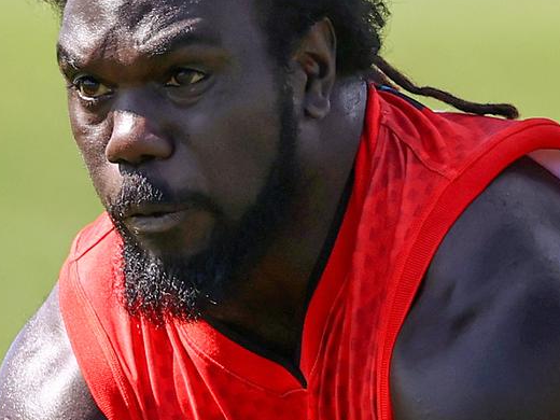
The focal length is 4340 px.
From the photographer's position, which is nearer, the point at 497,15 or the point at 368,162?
the point at 368,162

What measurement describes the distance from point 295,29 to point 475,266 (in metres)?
0.62

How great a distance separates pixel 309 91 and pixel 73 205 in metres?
19.5

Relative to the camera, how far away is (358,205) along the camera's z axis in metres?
8.46

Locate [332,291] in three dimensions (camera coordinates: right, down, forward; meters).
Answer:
(0.10, 0.16, 8.48)

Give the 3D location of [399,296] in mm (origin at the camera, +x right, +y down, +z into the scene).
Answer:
(224, 163, 8178)

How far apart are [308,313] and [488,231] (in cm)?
50

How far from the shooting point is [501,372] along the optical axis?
786 centimetres

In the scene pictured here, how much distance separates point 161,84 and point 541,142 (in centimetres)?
90

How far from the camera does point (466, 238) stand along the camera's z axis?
820cm

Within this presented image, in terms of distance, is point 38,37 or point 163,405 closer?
point 163,405

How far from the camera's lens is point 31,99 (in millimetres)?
33331

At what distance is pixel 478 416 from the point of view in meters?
7.84

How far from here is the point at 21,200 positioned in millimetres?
28234

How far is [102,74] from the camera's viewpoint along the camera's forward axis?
8.14 m

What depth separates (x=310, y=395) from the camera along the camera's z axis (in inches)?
338

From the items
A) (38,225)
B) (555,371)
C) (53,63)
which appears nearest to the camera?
(555,371)

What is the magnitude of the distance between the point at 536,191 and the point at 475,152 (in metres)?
0.15

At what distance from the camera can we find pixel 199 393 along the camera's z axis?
888 cm

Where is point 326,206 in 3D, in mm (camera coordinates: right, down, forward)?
(92, -7, 8484)

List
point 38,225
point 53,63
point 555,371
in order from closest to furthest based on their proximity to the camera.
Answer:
point 555,371, point 38,225, point 53,63

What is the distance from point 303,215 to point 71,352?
3.23ft

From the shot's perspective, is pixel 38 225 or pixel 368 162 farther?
pixel 38 225
